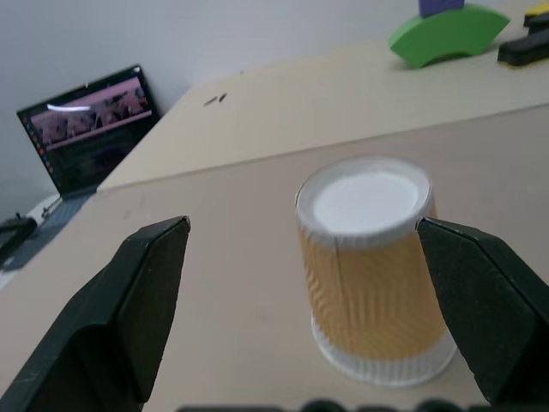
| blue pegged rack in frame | False. |
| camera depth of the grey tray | Not in the image. |
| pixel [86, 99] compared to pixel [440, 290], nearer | Pixel [440, 290]. |
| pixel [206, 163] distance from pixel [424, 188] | 31.2 centimeters. |
